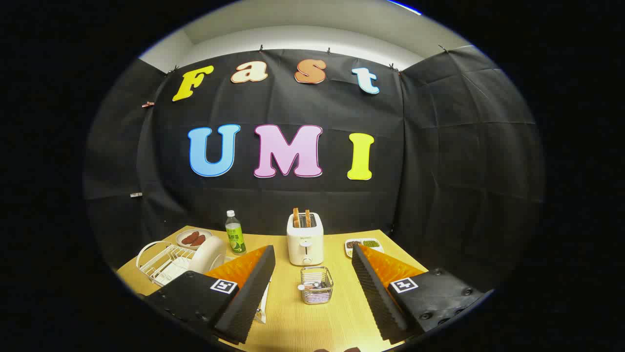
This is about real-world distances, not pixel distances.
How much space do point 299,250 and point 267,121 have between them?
692 millimetres

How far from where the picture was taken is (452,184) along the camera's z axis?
2.190 ft

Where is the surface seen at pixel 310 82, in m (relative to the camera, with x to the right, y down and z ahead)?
(-0.038, -0.666, 0.754)

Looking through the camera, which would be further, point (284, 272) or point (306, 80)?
point (306, 80)

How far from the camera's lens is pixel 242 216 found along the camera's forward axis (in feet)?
2.489

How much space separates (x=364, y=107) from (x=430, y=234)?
98.5 centimetres

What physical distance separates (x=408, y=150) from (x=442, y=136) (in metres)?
0.274

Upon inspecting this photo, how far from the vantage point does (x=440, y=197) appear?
0.734 metres

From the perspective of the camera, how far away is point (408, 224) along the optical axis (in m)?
0.911

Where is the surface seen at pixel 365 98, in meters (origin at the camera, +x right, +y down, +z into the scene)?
(0.303, -0.605, 0.833)

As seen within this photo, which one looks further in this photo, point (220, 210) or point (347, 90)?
point (347, 90)

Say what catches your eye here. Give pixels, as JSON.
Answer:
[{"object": "wooden table", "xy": [337, 318]}]

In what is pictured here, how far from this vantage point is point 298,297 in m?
0.325

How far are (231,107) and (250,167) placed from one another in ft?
1.324

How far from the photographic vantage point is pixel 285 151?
0.768 m

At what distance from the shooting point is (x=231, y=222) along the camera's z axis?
504 mm

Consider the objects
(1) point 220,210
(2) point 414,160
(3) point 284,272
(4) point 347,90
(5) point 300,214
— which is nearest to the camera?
(3) point 284,272

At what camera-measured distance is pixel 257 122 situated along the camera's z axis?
2.369ft
